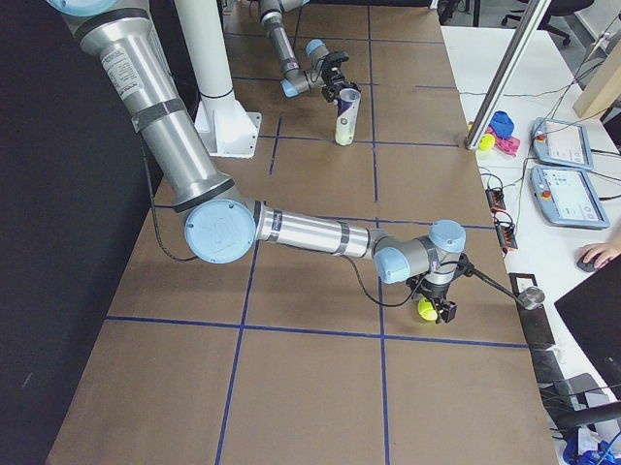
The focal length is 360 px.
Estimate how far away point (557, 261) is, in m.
1.27
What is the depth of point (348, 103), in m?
1.30
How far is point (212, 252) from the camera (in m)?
0.61
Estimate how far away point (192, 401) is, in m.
0.91
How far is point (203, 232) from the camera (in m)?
0.60
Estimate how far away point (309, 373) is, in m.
0.95
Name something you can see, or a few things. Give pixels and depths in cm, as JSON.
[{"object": "aluminium frame post", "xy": [529, 21], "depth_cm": 102.9}, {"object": "yellow spare tennis ball", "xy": [488, 142], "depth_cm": 154.8}, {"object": "teach pendant nearer post", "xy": [567, 144], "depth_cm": 184.6}, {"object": "orange black connector box", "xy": [495, 196], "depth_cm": 137.9}, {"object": "blue cloth", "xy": [501, 122], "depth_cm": 168.3}, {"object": "small metal cup", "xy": [530, 298], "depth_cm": 108.2}]
